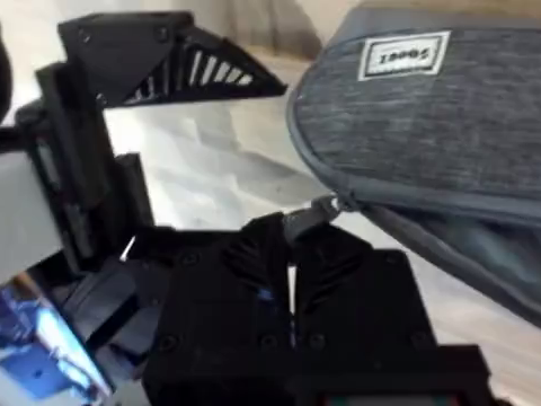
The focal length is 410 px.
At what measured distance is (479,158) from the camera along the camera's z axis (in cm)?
13.5

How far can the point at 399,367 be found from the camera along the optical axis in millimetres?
98

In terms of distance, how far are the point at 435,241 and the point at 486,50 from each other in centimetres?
7.5

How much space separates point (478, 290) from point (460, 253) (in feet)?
0.060

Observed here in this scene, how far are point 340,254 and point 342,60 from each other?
9.5 centimetres

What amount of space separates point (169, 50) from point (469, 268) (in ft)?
0.517

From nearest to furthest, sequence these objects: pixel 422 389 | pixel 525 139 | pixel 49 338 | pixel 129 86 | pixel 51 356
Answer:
pixel 422 389 → pixel 525 139 → pixel 129 86 → pixel 49 338 → pixel 51 356

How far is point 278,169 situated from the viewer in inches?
12.69

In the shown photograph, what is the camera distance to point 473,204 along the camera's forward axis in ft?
0.441

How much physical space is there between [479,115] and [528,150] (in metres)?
0.021

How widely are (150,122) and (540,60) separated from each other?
31.1 centimetres

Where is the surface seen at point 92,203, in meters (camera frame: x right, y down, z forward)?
(-0.093, 0.000, 0.221)

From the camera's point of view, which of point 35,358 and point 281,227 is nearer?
point 281,227

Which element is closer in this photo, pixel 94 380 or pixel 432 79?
pixel 432 79

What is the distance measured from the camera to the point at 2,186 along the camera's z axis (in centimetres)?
19.9

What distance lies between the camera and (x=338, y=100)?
0.181m

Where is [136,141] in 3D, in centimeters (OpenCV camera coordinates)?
(-12.9, -6.0, 40.6)

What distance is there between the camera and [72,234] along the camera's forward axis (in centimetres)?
23.2

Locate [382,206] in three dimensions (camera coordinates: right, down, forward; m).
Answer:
(0.044, 0.002, 0.160)

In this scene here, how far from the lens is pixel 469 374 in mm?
94

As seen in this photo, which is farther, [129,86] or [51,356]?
[51,356]

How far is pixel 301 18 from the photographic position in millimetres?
235

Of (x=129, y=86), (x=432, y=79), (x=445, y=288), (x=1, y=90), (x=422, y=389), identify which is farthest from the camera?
(x=445, y=288)
